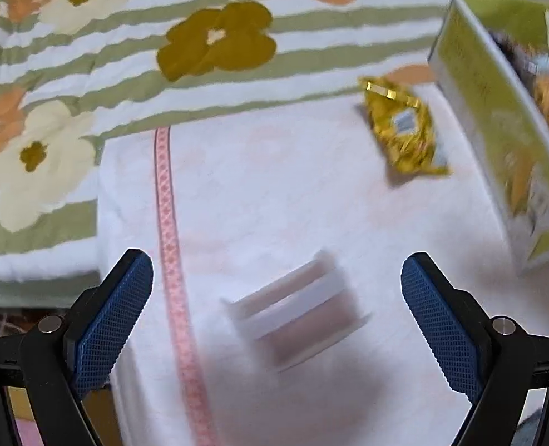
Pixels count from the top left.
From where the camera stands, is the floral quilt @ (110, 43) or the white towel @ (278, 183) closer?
white towel
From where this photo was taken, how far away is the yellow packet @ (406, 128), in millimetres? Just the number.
322
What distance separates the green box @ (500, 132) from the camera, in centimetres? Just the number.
28.7
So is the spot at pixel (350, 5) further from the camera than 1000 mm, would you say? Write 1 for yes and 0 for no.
0
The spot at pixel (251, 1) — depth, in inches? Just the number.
27.8
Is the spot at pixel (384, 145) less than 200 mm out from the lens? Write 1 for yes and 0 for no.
0
